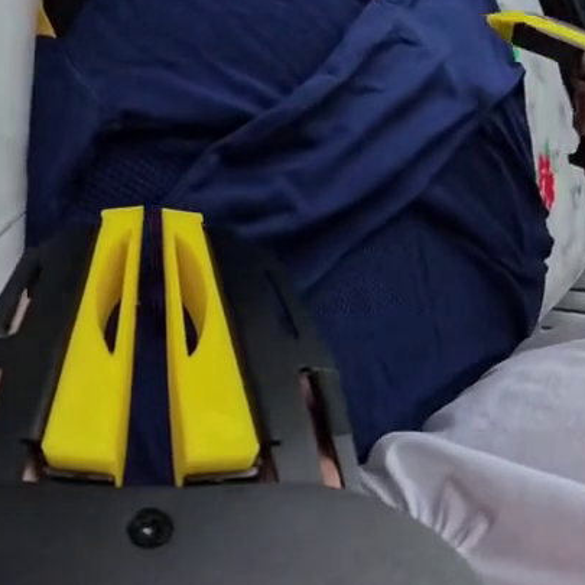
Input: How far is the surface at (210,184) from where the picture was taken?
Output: Around 22.3 centimetres
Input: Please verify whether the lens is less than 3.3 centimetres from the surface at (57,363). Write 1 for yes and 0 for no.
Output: 0
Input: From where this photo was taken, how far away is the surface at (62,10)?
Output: Around 15.1 centimetres
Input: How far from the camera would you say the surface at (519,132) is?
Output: Around 44.7 centimetres
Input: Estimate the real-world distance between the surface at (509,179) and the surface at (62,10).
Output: Around 47.0 centimetres
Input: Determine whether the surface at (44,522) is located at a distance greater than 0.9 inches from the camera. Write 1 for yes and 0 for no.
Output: 1
